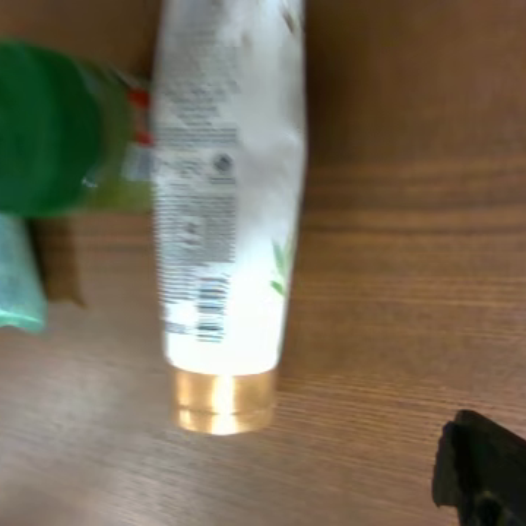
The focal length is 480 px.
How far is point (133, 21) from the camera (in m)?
0.243
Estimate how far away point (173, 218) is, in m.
0.197
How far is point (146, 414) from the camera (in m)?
0.274
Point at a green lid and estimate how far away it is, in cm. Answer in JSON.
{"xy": [28, 116], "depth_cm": 17.1}
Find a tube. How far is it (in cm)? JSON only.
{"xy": [230, 110], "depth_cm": 19.0}
